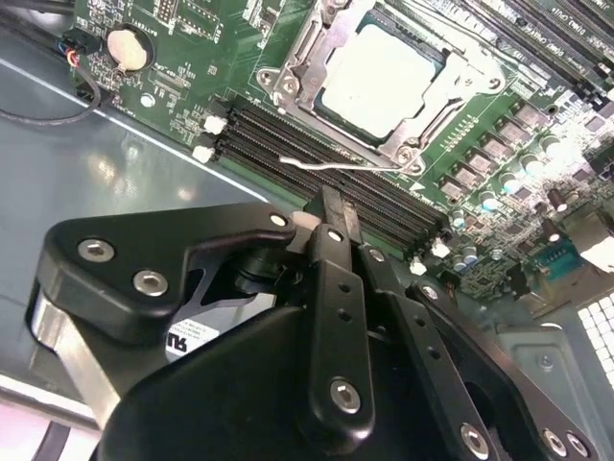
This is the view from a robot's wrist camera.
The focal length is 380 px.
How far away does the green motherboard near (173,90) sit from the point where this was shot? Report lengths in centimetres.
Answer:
Roughly 20.7 centimetres from the viewpoint.
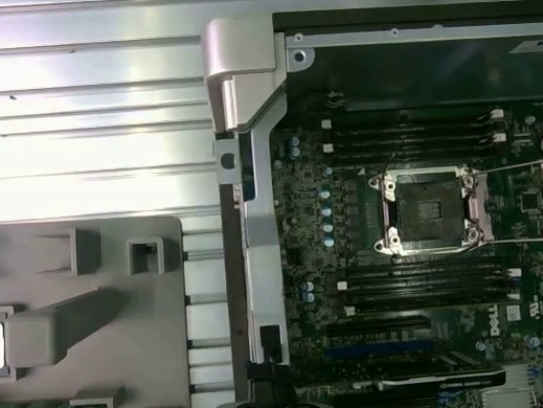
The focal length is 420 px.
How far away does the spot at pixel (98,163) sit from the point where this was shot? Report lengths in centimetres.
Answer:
Roughly 36.9 centimetres from the viewpoint.
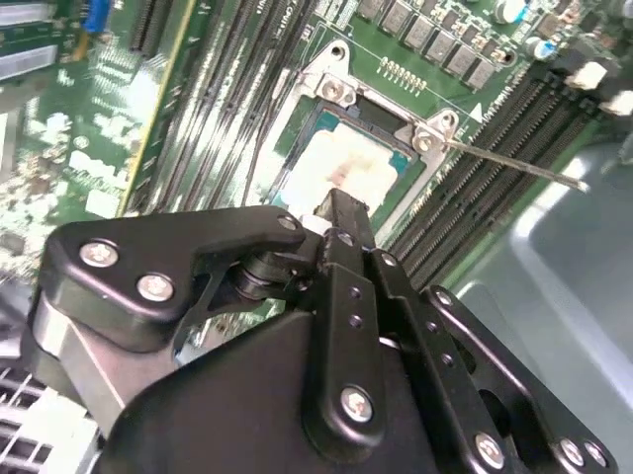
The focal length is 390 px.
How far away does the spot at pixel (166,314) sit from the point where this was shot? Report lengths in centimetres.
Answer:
Roughly 6.6 centimetres from the viewpoint.
